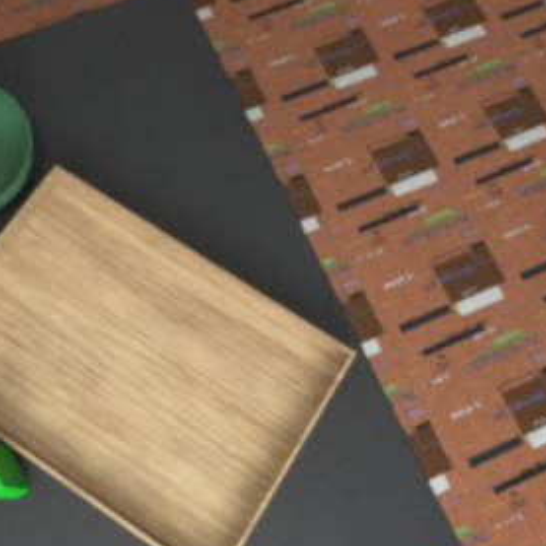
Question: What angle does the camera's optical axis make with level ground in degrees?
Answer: 72

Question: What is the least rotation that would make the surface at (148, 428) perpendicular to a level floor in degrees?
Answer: 90

